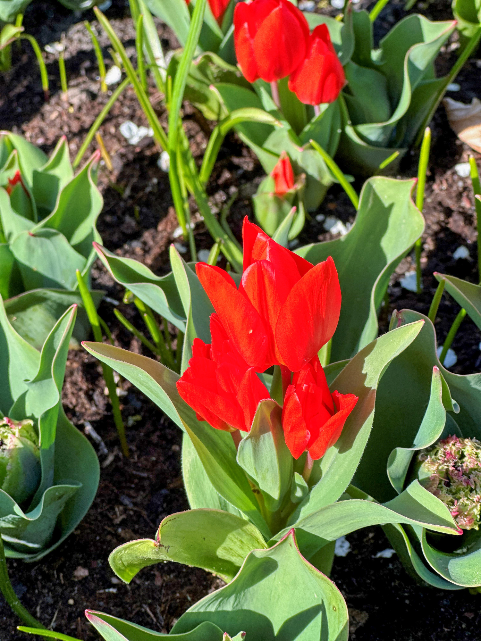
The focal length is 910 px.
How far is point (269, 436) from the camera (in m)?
0.386
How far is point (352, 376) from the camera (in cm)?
40.6
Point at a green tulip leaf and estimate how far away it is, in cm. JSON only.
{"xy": [357, 420], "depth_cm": 39.1}
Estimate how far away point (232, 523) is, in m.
0.423
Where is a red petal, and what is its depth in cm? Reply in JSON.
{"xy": [308, 315], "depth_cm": 34.3}
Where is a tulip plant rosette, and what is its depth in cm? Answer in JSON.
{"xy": [265, 414], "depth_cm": 37.5}
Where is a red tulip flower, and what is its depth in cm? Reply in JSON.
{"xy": [275, 302], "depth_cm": 34.4}
